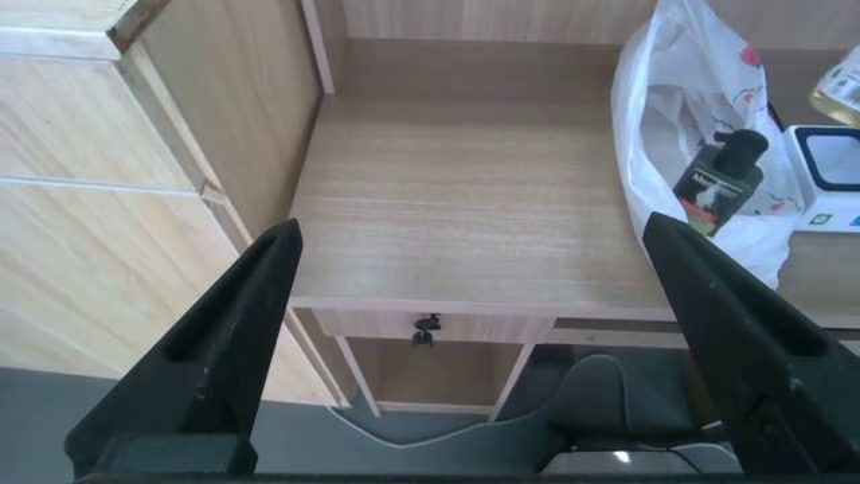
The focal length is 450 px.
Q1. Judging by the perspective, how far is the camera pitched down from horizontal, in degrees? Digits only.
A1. 55

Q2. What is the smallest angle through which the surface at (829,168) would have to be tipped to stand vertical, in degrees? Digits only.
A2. 83

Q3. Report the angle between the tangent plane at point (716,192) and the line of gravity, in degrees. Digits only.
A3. 1

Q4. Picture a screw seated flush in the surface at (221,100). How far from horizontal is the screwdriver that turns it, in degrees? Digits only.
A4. 1

